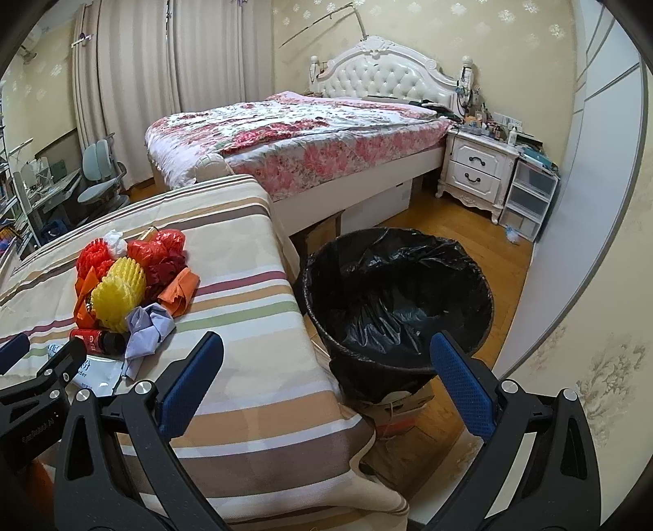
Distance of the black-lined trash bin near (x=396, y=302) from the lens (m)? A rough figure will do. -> 0.4 metres
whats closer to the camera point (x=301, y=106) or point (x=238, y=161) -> Point (x=238, y=161)
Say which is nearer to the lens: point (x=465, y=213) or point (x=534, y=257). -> Point (x=534, y=257)
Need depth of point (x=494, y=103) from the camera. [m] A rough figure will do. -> 1.4 metres
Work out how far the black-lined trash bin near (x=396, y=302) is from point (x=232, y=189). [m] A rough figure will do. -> 0.4 metres
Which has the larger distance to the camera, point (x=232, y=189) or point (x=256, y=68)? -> Point (x=256, y=68)
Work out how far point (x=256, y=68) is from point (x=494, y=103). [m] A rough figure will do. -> 2.7 metres
